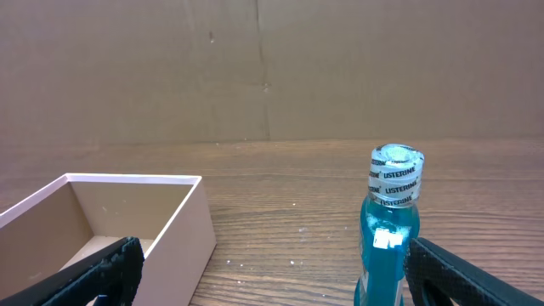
For this image, is the spot at pixel (161, 143) less than 1000 mm away from the camera?
Yes

From this vantage point, how far off is the spot at pixel (376, 129) (mm)?
I'd estimate 594 mm.

What's the camera's distance to the spot at pixel (297, 215) (mm)?
The spot at pixel (297, 215) sits about 395 mm away.

How far back from the lens is the spot at pixel (76, 213) (mm)?
Somewhere near 358 mm.

Could you figure out which of the spot at pixel (377, 121) and the spot at pixel (240, 270) is farther away?
The spot at pixel (377, 121) is more distant.

what is distance of the spot at pixel (470, 16) to the camera
In mm, please.
478 mm, roughly.

Report the point-to-point distance between the spot at pixel (377, 121) and the spot at pixel (376, 129). In mm, please.
Looks like 18 mm.

